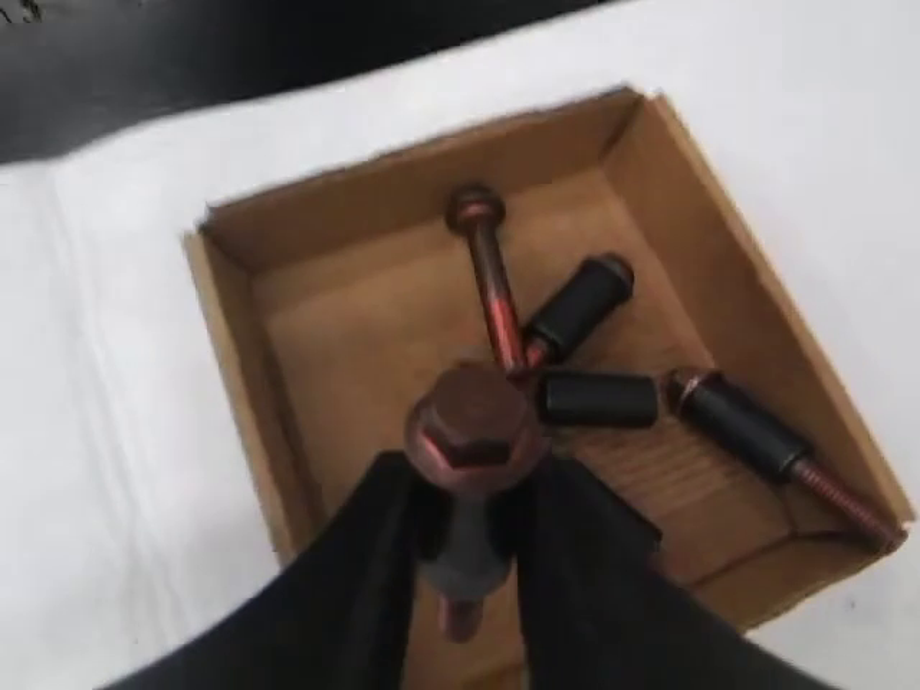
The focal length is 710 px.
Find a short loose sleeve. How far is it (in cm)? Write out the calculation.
Location: (597, 398)
Edge pixels: (538, 397), (658, 401)
Span in the image = √((658 − 538)² + (401 − 397)²) = 120 px
Physical span ≈ 3.7 cm
Distance = focal length × physical span ÷ span in the image = 710 × 3.7 ÷ 120 = 21.9 cm
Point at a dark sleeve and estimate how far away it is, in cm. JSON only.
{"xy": [457, 552], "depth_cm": 10.8}
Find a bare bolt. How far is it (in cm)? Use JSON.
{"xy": [489, 288], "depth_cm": 22.7}
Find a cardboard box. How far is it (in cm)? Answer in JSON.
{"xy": [237, 331], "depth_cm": 21.0}
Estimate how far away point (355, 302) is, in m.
0.242
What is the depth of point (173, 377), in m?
0.228
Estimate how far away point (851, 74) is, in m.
0.302
